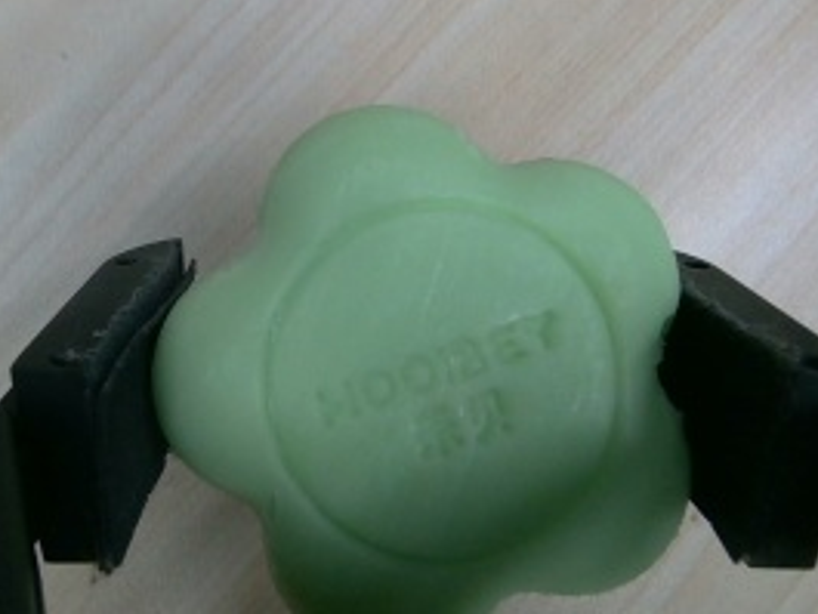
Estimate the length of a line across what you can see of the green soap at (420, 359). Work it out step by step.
Actual span ≈ 5.7 cm
Endpoints: (155, 367), (657, 352)
Span in the image = sqrt((657 - 155)^2 + (367 - 352)^2) = 502 px
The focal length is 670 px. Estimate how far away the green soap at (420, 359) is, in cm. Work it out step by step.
Distance from the camera = focal length * actual span / span in the image = 670 * 5.7 / 502 = 7.6 cm
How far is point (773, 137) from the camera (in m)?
0.14
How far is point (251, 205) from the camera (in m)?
0.13
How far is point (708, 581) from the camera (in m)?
0.13
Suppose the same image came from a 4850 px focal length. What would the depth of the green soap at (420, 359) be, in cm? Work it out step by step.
Distance from the camera = focal length * actual span / span in the image = 4850 * 5.7 / 502 = 55.1 cm
